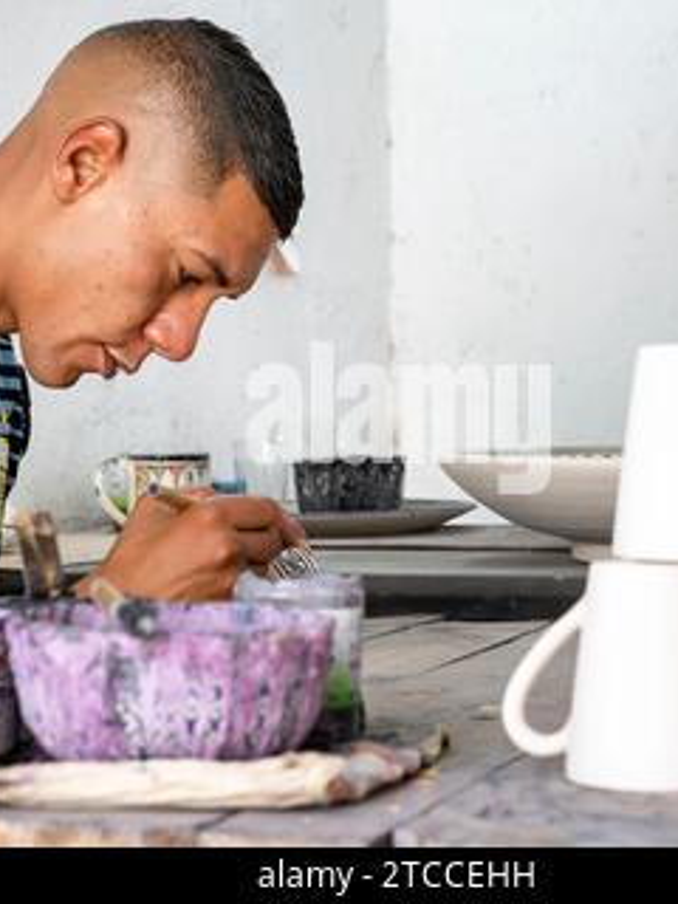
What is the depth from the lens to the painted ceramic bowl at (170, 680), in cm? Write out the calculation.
Edges: (13, 680), (326, 680)
Physical span across the line of sight ≈ 15.2 cm
Span in pixels = 326 − 13 = 313 px
Focal length ≈ 1960 px
Distance from the camera = focal length × physical span ÷ span in pixels = 1960 × 15.2 ÷ 313 = 95.2 cm
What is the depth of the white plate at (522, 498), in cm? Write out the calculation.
Edges: (440, 468), (620, 468)
Physical span across the line of sight ≈ 18.8 cm
Span in pixels = 620 − 440 = 180 px
Distance from the camera = focal length × physical span ÷ span in pixels = 1960 × 18.8 ÷ 180 = 204.7 cm
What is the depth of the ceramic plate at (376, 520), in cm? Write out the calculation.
Edges: (304, 530), (474, 508)
Physical span across the line of sight ≈ 20.9 cm
Span in pixels = √((474 − 304)² + (530 − 508)²) = 171 px
Distance from the camera = focal length × physical span ÷ span in pixels = 1960 × 20.9 ÷ 171 = 239.6 cm
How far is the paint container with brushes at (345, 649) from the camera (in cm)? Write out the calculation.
Edges: (317, 571), (317, 744)
Physical span across the line of sight ≈ 9.5 cm
Span in pixels = 744 − 571 = 173 px
Distance from the camera = focal length × physical span ÷ span in pixels = 1960 × 9.5 ÷ 173 = 107.6 cm
